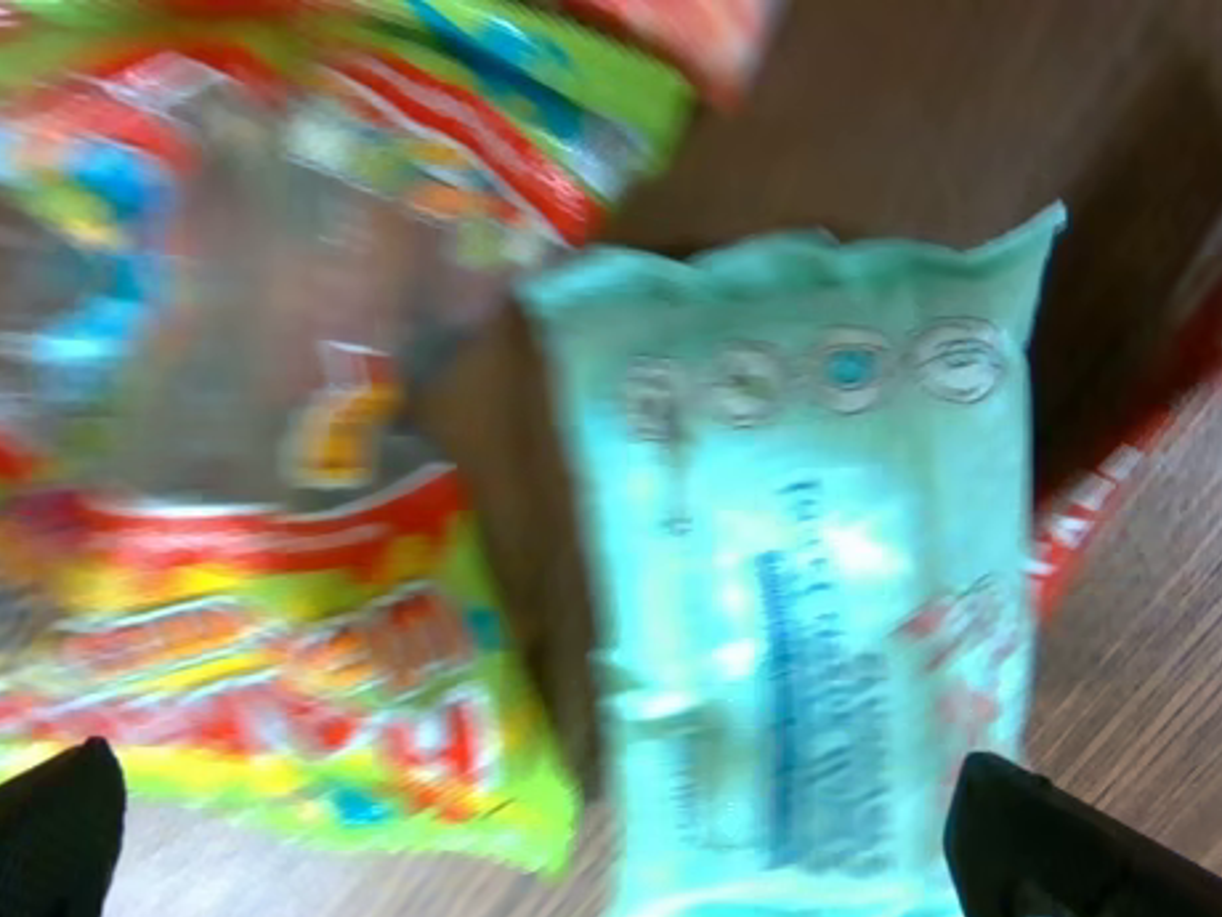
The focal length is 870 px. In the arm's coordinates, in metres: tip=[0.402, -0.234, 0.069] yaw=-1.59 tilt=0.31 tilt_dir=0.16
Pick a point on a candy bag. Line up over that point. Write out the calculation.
Candy bag: pixel (792, 370)
Where the gripper would land: (559, 595)
Error right in the image: about 0.038 m
Error up in the image: about 0.046 m
Image right, in the arm's axes = (cos(yaw), sin(yaw)) = (cos(-1.59), sin(-1.59)) = (-0.019, -1.000)
Image up, in the arm's axes = (-sin(yaw), cos(yaw)) = (1.000, -0.019)
Move = error right * image right + error up * image up = 0.038 * (-0.019, -1.000) + 0.046 * (1.000, -0.019) = (0.045, -0.039) m
Target = tip + move = (0.402, -0.234) + (0.045, -0.039) = (0.447, -0.273) m
Distance to move = sqrt(0.045^2 + (-0.039)^2) = 0.060 m
Already lined up (within 0.02 m)? 0.060 >= 0.02, so no
